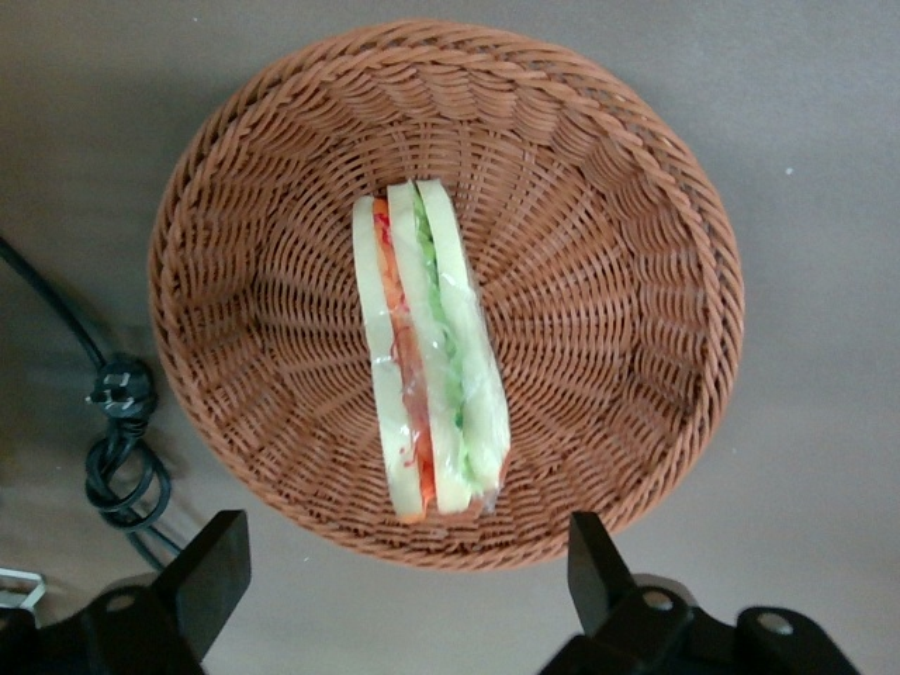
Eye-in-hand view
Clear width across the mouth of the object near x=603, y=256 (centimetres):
27
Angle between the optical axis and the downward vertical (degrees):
26
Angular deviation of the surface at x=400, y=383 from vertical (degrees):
47
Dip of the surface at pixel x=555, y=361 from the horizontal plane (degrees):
3
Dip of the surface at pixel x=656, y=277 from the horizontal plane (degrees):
64
